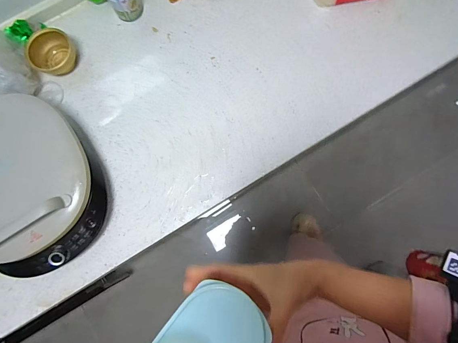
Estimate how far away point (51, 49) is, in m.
0.651
